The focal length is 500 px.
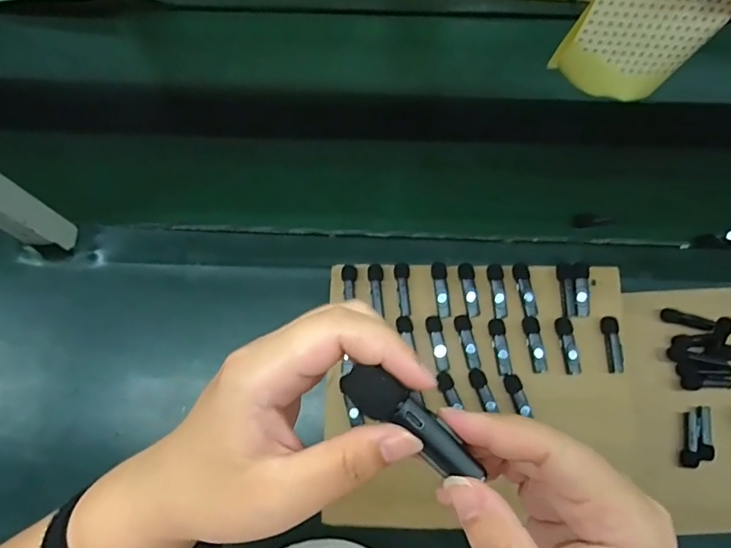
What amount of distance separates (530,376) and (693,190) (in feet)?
1.221

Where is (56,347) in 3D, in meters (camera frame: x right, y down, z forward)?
(-0.418, 0.100, 0.680)

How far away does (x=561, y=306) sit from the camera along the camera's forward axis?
0.580m

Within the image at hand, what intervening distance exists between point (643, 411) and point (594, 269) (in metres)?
0.174

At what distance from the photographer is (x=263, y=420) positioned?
182 millimetres

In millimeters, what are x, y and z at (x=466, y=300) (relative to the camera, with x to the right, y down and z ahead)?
(120, 32, 584)

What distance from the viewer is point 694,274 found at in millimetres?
665

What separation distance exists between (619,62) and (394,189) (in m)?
0.475

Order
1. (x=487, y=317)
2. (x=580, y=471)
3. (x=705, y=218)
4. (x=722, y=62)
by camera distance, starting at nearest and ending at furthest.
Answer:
(x=580, y=471), (x=487, y=317), (x=705, y=218), (x=722, y=62)

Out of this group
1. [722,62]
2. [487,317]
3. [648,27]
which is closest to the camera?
[648,27]

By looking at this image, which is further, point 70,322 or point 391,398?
point 70,322

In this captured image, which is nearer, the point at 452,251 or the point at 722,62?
the point at 452,251

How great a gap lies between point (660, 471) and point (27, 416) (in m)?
0.804

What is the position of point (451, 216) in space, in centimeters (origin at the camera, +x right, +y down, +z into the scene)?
(14.3, -9.5, 82.6)

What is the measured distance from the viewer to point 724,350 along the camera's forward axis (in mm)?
603

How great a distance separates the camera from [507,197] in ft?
2.628

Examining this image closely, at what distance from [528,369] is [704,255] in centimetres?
32.8

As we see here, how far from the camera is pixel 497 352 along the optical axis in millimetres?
566

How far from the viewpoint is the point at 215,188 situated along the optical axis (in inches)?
30.18

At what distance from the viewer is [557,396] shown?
0.553 metres

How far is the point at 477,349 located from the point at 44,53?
99.6 cm

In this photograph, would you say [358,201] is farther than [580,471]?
Yes

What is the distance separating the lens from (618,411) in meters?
0.554
